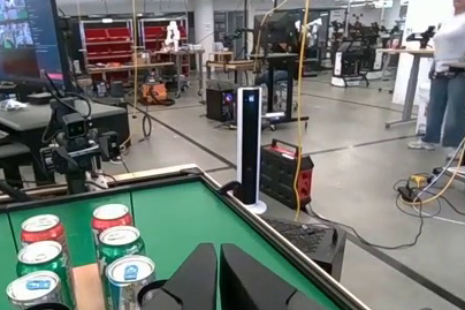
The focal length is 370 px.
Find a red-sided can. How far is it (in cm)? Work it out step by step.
Location: (111, 216)
Endpoints: (92, 230), (127, 209)
Size in the image = sqrt((127 - 92)^2 + (230 - 209)^2) = 41 px
Physical size: about 6.3 cm
Depth = focal length * physical size / size in the image = 370 * 6.3 / 41 = 56.9 cm
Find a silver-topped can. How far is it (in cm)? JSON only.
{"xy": [130, 272], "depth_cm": 42.5}
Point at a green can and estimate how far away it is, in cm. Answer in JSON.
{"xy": [121, 240], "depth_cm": 49.6}
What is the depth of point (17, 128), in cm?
131.6
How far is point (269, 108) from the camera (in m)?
4.830
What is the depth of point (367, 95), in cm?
590.8
